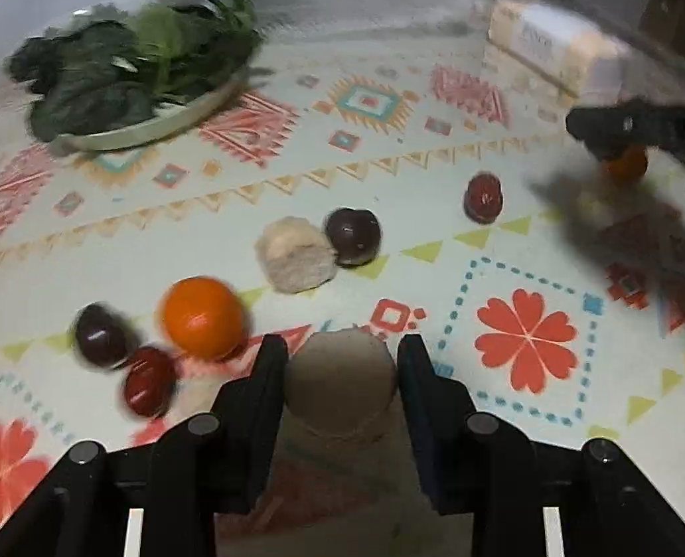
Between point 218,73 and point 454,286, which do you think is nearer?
point 454,286

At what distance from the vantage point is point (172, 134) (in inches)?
10.12

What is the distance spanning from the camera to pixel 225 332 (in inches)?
5.89

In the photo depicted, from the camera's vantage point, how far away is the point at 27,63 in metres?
0.214

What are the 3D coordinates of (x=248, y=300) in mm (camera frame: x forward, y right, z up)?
(183, -43, -10)

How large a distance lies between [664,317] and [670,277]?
0.036 m

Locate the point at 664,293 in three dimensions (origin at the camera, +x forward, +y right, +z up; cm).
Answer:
(19.2, 19.6, -1.4)

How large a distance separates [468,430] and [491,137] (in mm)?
247

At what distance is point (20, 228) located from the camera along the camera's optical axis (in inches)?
7.92

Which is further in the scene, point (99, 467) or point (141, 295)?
point (141, 295)

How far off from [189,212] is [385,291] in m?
0.116

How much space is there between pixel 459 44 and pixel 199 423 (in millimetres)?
441

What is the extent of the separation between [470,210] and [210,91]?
0.191 metres

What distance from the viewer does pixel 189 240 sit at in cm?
20.2

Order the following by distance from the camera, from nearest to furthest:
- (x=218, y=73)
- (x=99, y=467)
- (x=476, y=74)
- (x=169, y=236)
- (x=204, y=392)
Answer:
1. (x=99, y=467)
2. (x=204, y=392)
3. (x=169, y=236)
4. (x=218, y=73)
5. (x=476, y=74)

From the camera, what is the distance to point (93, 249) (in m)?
0.195

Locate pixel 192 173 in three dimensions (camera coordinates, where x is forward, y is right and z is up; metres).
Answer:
(0.233, -0.092, 0.063)

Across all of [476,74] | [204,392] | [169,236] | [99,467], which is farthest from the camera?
[476,74]

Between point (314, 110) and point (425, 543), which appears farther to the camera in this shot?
point (314, 110)

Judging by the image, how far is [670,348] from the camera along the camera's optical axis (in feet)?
0.557

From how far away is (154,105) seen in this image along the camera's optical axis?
0.244 m

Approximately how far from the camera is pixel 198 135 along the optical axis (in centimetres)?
25.6

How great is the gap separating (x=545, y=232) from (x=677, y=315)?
0.334 feet
